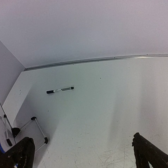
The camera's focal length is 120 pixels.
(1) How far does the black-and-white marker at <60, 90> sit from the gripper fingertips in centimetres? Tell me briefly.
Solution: Right now, the black-and-white marker at <60, 90> is 44.5 centimeters from the gripper tips.
